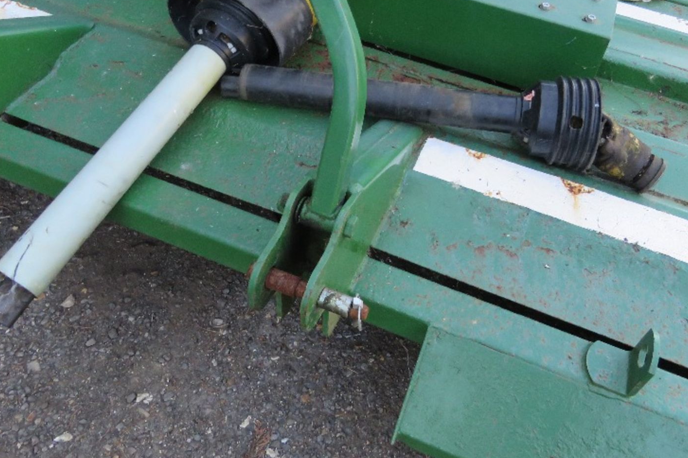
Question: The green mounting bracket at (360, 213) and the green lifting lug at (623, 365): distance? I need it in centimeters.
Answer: The actual distance between the green mounting bracket at (360, 213) and the green lifting lug at (623, 365) is close to 45.4 centimeters.

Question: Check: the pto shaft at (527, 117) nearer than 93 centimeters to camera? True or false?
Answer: False

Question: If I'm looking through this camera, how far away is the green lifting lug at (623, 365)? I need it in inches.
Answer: The depth of the green lifting lug at (623, 365) is 51.2 inches.

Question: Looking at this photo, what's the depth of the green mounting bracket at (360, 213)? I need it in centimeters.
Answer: The camera sees the green mounting bracket at (360, 213) at a depth of 132.3 centimeters.

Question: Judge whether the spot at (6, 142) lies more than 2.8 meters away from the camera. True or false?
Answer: False

